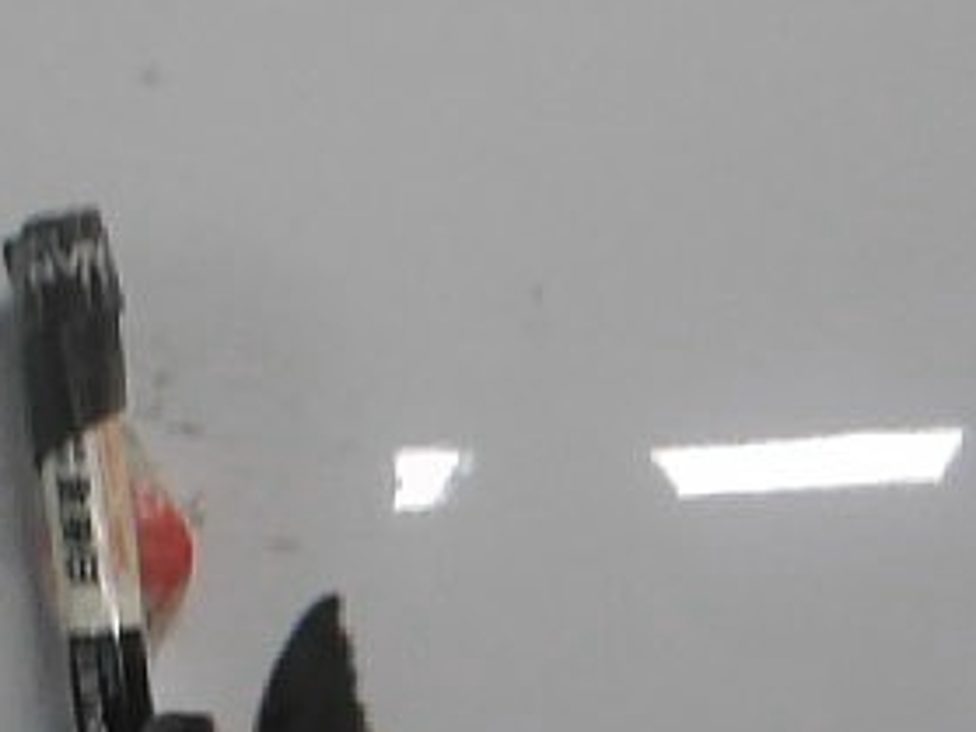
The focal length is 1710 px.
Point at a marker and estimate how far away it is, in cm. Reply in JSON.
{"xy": [57, 257], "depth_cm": 31.7}
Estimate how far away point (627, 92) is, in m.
0.347
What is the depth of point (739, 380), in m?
0.340
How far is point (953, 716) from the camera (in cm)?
33.1
